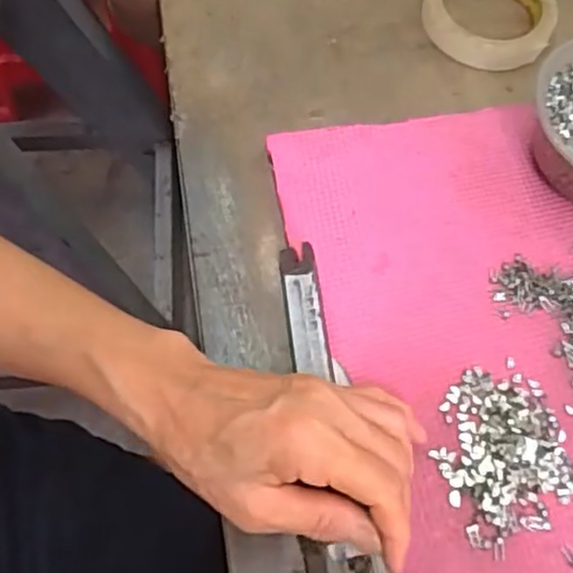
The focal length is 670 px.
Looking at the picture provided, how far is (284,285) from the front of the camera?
39.5cm

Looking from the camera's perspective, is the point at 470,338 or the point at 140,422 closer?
the point at 140,422

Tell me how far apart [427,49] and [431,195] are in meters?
0.133

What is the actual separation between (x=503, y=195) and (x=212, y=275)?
19.3 cm

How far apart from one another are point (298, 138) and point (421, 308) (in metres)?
0.137

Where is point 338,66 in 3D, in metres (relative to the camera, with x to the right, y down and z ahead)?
(0.039, -0.163, 0.471)

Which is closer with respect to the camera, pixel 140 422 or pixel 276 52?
pixel 140 422

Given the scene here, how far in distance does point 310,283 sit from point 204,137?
134 mm

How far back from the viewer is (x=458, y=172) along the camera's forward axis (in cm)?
42.7

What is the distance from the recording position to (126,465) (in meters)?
0.602

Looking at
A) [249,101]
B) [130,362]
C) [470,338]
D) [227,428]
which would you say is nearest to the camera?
[227,428]

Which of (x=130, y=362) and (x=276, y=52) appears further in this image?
(x=276, y=52)

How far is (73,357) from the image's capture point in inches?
13.09

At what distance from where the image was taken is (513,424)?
36.5 cm

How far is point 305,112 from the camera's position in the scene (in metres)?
0.455

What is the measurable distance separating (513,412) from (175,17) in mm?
357

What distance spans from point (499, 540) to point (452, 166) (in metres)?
0.222

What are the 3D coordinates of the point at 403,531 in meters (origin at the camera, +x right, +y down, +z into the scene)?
(0.053, 0.106, 0.304)

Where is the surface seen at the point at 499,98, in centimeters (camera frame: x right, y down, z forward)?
(15.6, -13.9, 46.5)

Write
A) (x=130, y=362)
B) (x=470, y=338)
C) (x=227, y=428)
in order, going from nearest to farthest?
(x=227, y=428) < (x=130, y=362) < (x=470, y=338)

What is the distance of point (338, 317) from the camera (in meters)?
0.391

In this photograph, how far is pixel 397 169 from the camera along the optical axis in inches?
16.78

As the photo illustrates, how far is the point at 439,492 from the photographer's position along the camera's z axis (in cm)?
35.7
